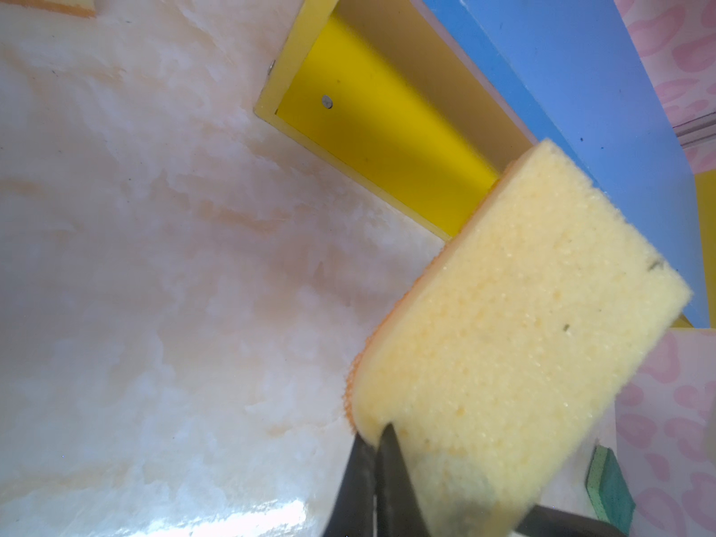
how much farther the spot at <43, 251> is than the yellow sponge near <512, 334> (cm) = 6.8
how much farther the spot at <243, 319> is than the spot at <118, 299> (cm) = 3.2
how much farther the spot at <427, 163> is than the spot at <491, 334> (cm) = 20.6
the spot at <453, 498> or the spot at <232, 447> nearer camera = spot at <453, 498>
the yellow sponge near <512, 334>–the spot at <243, 319> distance (cm) = 16.5
